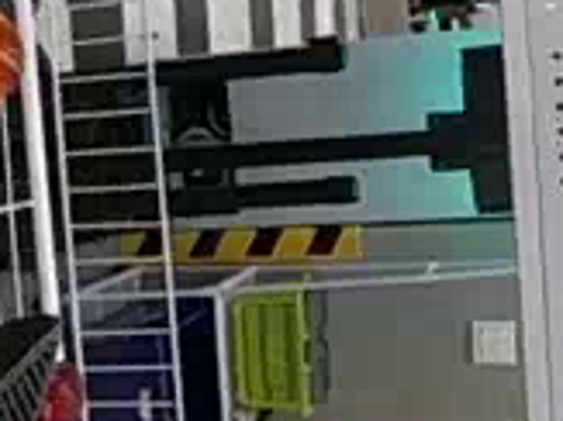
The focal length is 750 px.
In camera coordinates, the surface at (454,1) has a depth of 6302 millimetres.
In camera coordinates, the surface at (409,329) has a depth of 2204 millimetres.
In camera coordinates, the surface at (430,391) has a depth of 2204 millimetres.
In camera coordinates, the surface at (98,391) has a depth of 1921 millimetres.
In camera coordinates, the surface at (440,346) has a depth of 2178 millimetres.
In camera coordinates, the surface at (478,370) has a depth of 2148 millimetres.
